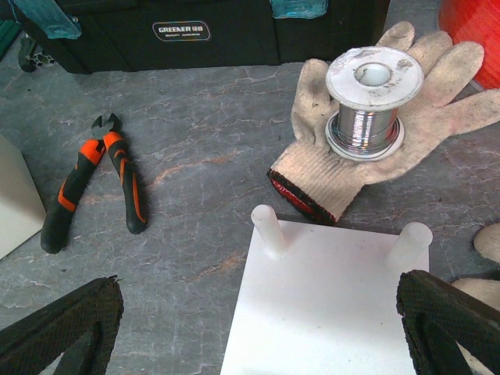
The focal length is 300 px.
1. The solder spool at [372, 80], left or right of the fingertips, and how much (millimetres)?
Close to 83 mm right.
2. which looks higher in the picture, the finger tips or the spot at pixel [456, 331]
The finger tips are higher in the picture.
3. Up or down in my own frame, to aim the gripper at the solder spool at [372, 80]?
Move the gripper up.
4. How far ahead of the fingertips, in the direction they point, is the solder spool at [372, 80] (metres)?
0.151 m forward.
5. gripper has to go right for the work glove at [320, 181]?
yes
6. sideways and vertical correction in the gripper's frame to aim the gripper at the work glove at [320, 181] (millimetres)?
Move 53 mm right and 30 mm down.
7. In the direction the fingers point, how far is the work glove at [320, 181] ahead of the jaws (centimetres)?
Roughly 14.2 cm ahead of the tips.
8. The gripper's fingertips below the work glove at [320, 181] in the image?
Yes.
